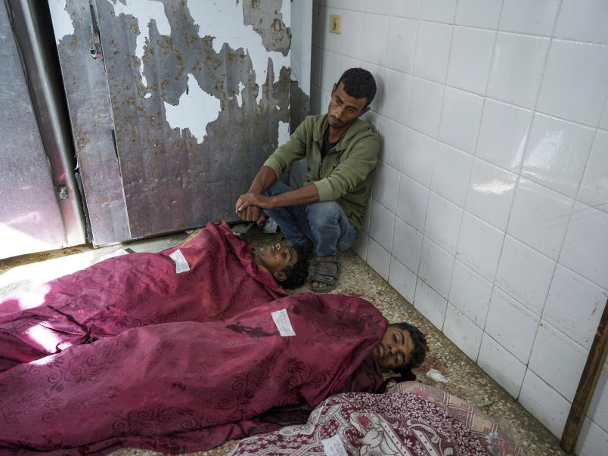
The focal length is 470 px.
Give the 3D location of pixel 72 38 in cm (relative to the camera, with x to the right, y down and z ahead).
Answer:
(-107, -87, 214)

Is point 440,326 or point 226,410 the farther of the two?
point 440,326

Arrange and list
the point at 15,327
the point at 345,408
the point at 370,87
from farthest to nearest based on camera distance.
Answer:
the point at 370,87
the point at 15,327
the point at 345,408

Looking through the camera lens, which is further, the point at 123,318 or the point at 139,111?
the point at 139,111

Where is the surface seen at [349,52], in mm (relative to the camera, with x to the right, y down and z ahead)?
(235, -903, 2435)

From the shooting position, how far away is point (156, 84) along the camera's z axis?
90.9 inches

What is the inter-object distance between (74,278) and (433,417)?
5.03 ft

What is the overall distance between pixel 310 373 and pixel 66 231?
5.61ft

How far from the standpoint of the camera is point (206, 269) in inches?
82.5

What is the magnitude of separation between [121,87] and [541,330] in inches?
81.9

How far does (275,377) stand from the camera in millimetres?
1574

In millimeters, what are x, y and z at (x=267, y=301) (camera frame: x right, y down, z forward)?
(-165, 329, 2118)

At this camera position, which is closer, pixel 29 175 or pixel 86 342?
pixel 86 342

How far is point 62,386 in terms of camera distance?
1.46 m

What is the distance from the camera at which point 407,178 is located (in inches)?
86.3

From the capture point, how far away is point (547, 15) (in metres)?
1.44

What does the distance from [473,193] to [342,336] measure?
2.43 ft

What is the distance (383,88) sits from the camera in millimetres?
2231

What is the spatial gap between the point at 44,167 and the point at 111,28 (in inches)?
30.5

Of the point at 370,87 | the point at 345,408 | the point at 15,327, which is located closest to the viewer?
the point at 345,408

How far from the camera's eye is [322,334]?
172 centimetres

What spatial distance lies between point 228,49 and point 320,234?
1.05 meters
